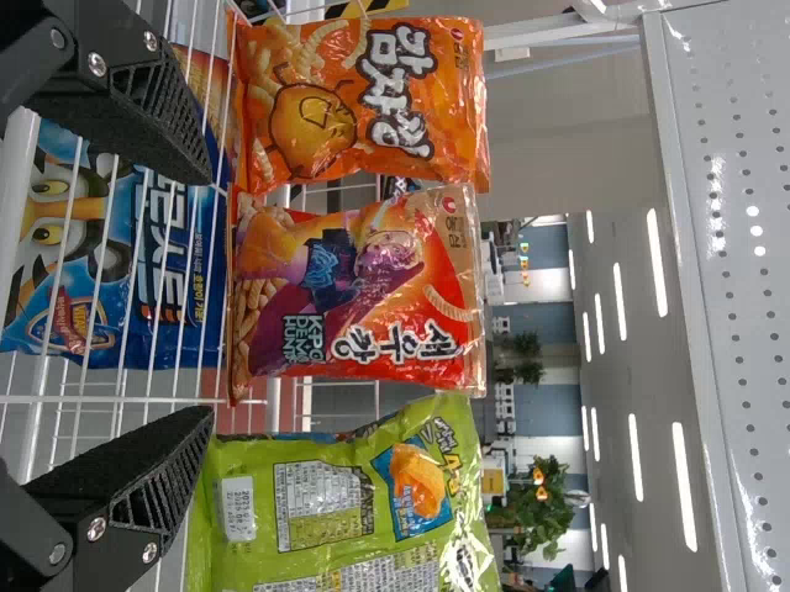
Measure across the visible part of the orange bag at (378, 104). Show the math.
Real size ~ 21.5 cm
Endpoints: (236, 106), (484, 104)
Size in pixels = sqrt((484 - 236)**2 + (106 - 104)**2) = 248 px
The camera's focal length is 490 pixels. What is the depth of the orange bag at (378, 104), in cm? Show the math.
Depth = focal length * real size / size in pixels = 490 * 21.5 / 248 = 42.5 cm
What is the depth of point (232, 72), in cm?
40.5
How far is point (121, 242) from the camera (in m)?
0.37
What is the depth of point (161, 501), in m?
0.12
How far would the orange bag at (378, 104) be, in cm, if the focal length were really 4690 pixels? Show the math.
Depth = focal length * real size / size in pixels = 4690 * 21.5 / 248 = 406.6 cm
